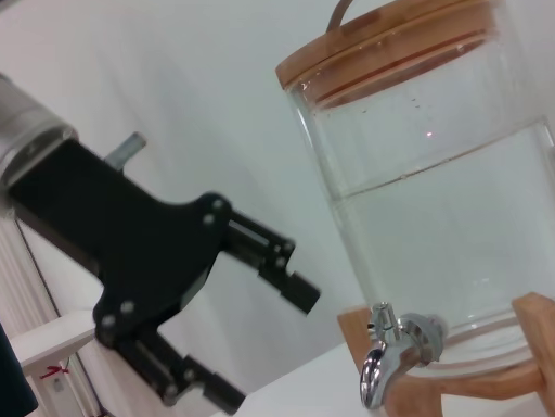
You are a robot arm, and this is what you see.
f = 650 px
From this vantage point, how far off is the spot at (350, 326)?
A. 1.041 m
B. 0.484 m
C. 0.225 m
B. 0.484 m
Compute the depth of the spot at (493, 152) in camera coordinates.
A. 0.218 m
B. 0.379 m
B. 0.379 m
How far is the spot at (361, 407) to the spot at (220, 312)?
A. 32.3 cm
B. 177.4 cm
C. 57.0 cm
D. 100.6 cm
C. 57.0 cm
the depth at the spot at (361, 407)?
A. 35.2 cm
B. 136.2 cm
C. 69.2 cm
C. 69.2 cm
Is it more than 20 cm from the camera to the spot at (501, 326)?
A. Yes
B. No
A. Yes
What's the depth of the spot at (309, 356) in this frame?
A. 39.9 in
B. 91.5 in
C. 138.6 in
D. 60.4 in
A. 39.9 in
